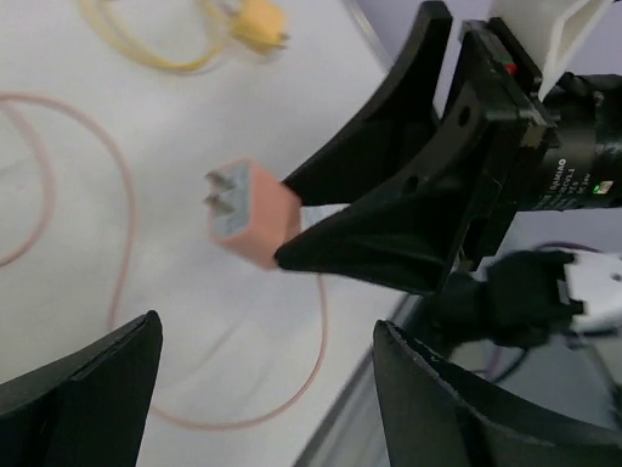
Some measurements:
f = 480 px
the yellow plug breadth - 5 centimeters.
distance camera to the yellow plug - 45 centimeters.
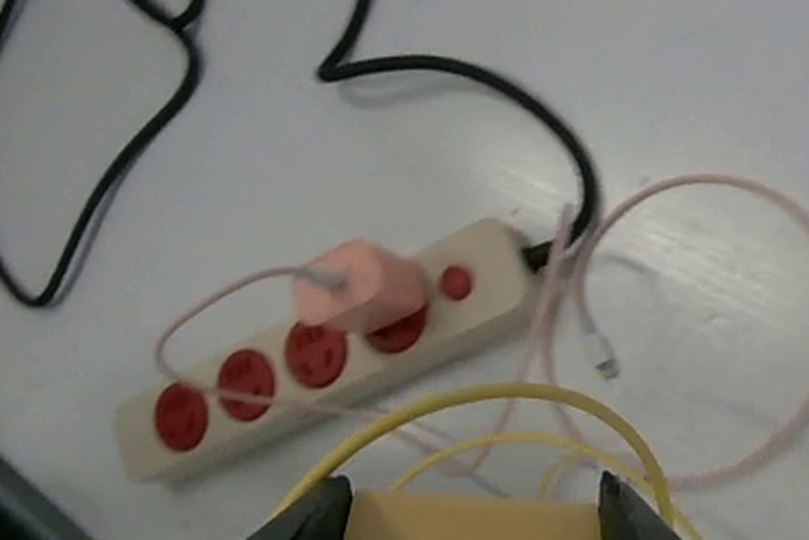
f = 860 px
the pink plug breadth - 5 centimeters.
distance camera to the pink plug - 35 centimeters.
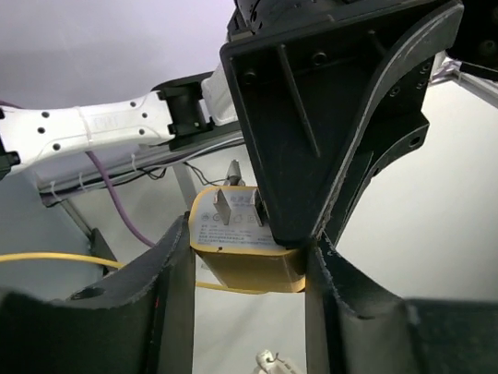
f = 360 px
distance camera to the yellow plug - 12 centimeters.
